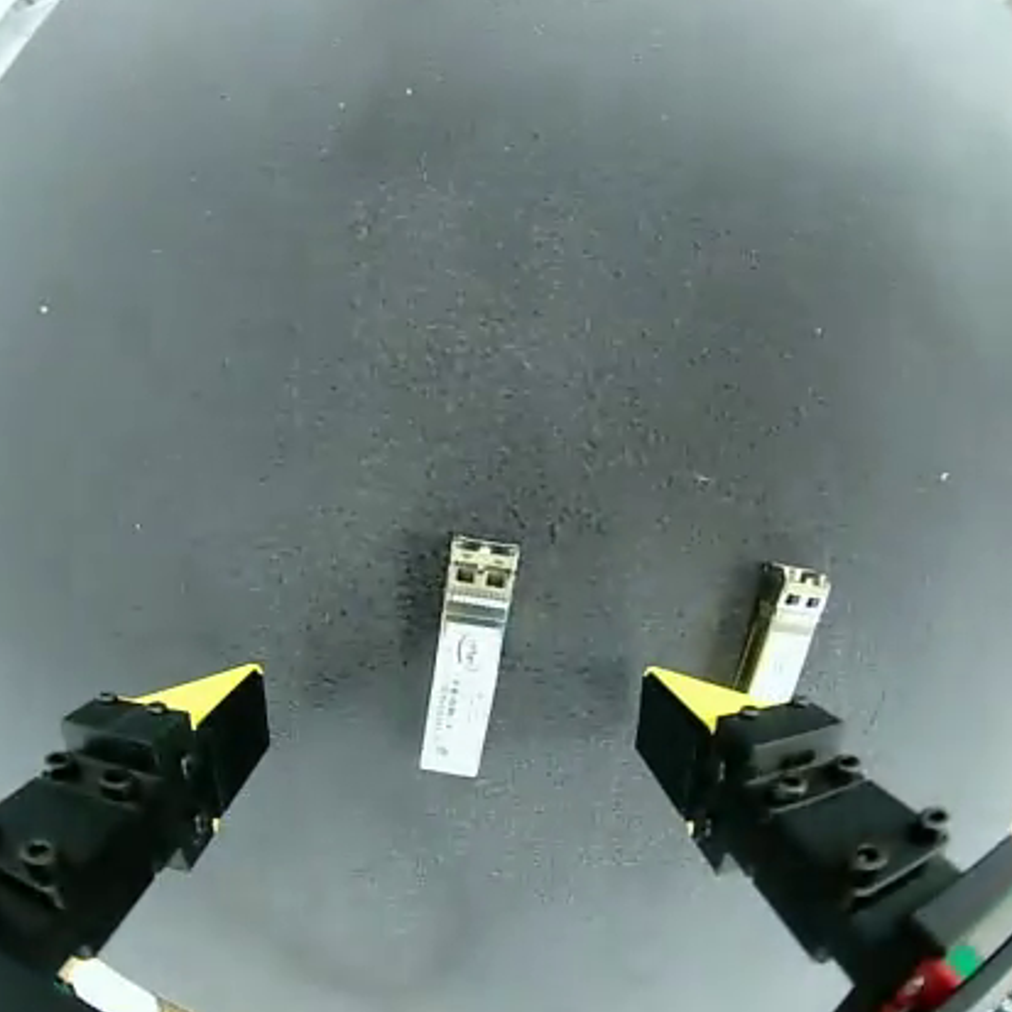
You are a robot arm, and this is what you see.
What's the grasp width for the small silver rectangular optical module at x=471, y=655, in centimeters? 1.4 centimeters
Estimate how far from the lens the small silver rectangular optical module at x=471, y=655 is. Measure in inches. 4.2 inches
